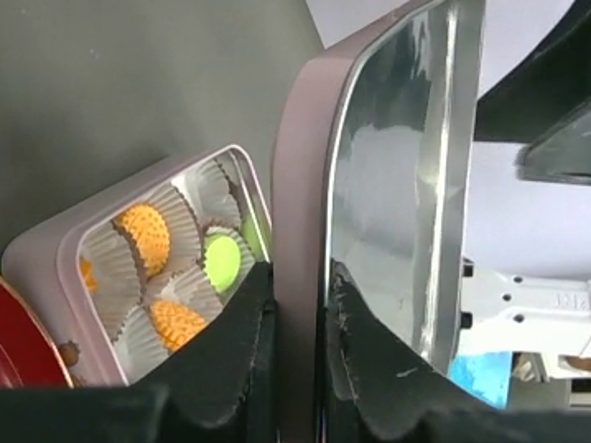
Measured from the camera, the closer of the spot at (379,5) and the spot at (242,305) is the spot at (242,305).
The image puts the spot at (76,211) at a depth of 0.365 metres.
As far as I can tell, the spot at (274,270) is 0.118 metres from the camera.
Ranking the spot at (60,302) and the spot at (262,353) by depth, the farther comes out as the spot at (60,302).
